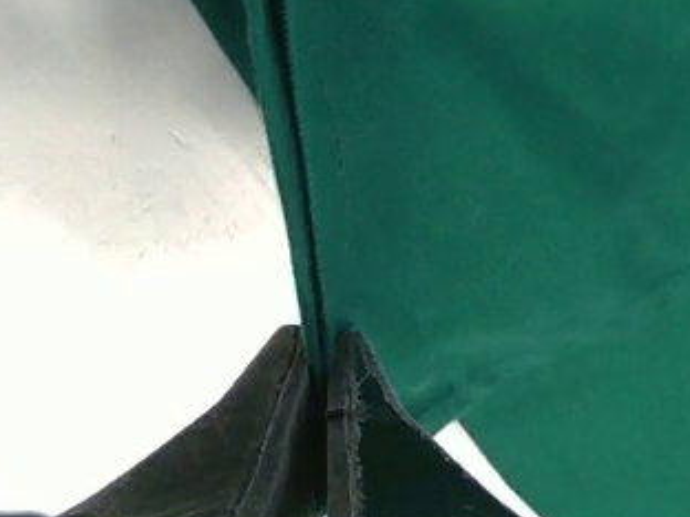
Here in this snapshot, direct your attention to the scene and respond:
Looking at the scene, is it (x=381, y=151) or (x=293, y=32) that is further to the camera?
(x=381, y=151)

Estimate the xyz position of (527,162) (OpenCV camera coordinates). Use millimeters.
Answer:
(47, -25, 243)

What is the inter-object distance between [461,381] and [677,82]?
9.9 centimetres

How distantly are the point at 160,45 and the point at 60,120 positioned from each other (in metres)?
0.03

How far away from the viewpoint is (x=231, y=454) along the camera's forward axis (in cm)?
9.3

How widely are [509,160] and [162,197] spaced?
3.43 inches

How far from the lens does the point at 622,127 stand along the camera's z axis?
0.25 metres

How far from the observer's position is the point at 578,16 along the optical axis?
0.23 metres

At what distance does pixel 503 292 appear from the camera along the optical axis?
25.2 centimetres

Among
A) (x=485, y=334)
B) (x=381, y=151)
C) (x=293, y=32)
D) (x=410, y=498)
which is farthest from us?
(x=485, y=334)

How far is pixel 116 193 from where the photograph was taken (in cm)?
20.9

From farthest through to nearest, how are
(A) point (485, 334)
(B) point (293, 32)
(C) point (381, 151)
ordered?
(A) point (485, 334) → (C) point (381, 151) → (B) point (293, 32)

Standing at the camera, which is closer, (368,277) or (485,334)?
(368,277)

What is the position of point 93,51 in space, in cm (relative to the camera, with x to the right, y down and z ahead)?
(-5.0, -4.1, 19.1)

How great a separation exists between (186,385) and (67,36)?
0.317ft

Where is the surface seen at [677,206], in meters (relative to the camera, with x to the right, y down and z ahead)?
(0.093, -0.015, 0.265)

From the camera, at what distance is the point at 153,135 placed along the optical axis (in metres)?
0.21

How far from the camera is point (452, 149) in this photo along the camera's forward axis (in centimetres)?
23.3

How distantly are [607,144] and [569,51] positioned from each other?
1.14 inches

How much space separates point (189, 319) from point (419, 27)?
89mm

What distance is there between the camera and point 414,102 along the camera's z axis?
0.736 ft

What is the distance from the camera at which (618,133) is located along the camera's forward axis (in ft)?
0.82
